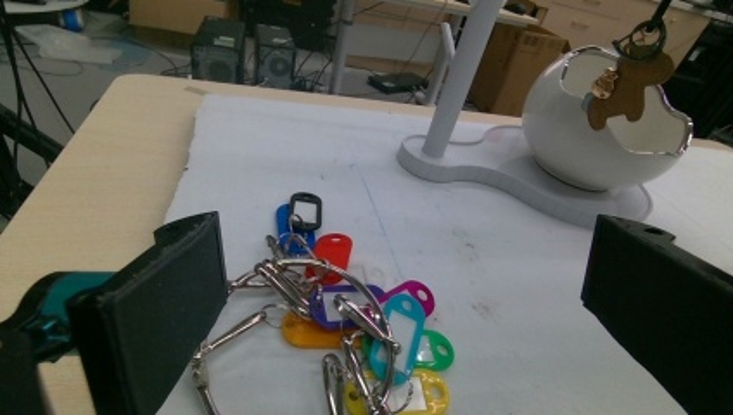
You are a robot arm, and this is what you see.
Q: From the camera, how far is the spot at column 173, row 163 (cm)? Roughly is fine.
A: Approximately 30 centimetres
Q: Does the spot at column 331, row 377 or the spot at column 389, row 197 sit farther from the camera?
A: The spot at column 389, row 197
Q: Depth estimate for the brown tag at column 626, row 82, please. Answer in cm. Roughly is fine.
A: Approximately 26 centimetres
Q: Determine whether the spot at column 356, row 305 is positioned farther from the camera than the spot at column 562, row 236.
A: No
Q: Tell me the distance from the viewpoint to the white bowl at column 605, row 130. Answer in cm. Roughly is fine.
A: Approximately 29 centimetres
